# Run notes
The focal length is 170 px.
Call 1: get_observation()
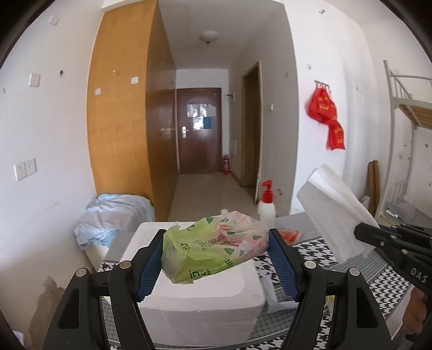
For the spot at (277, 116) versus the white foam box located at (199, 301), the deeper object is the spot at (277, 116).
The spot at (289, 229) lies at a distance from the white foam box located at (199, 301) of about 46 centimeters.
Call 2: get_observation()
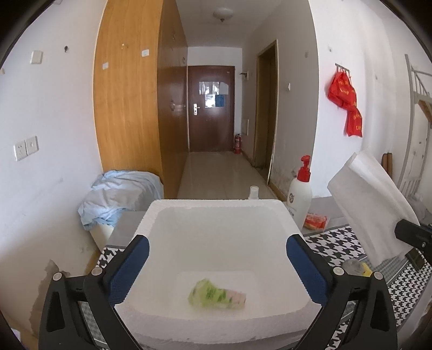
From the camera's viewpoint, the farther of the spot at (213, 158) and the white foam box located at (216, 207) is the spot at (213, 158).
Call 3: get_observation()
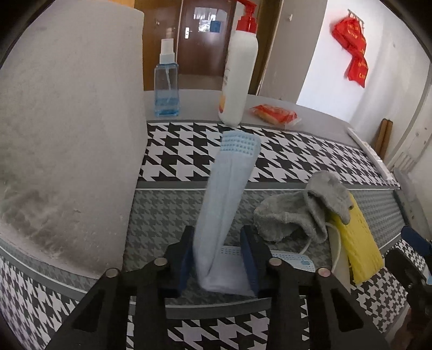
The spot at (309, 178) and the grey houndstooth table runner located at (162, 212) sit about 18 centimeters from each other.
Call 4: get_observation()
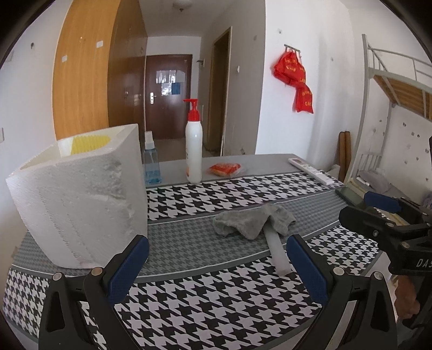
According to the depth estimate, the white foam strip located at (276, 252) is 22 centimeters from the camera.
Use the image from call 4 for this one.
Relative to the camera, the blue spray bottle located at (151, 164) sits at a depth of 37 centimeters.
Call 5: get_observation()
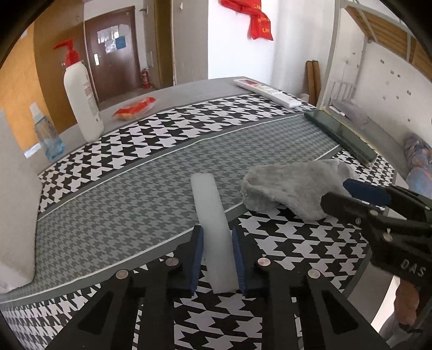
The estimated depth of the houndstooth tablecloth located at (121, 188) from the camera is 15 centimeters.
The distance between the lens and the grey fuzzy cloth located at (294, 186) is 14 centimeters.
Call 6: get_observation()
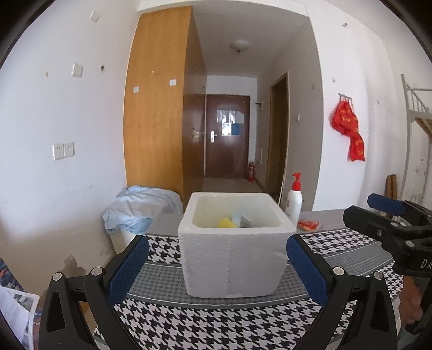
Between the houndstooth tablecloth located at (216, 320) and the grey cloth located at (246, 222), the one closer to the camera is the houndstooth tablecloth.
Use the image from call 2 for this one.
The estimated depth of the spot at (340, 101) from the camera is 97 centimeters.
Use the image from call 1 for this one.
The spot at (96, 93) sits 97 centimeters from the camera.
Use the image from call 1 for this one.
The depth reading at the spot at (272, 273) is 35 centimeters.
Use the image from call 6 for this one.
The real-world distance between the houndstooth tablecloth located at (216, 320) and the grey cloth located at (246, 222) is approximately 23 centimeters.
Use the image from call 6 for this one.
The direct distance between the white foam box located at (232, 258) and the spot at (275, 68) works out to 304 centimeters.
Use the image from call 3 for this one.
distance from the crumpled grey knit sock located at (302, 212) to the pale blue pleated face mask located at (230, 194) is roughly 7 centimeters
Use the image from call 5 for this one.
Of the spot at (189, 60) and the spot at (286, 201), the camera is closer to the spot at (286, 201).
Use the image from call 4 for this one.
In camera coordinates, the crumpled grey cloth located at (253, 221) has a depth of 27 centimeters.
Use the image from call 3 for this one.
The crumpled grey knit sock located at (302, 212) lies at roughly 12 centimeters from the camera.
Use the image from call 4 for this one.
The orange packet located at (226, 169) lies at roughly 43 centimeters from the camera.
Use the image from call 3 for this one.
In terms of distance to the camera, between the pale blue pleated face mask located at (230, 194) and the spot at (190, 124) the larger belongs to the spot at (190, 124).
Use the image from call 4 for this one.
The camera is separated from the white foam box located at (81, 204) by 12 centimeters.
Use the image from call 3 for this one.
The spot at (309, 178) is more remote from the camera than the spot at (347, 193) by 5 centimeters.
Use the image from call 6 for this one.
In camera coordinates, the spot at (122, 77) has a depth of 111 centimeters.
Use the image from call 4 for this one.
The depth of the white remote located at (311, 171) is 48 centimeters.
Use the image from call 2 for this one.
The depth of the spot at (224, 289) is 24 centimeters.
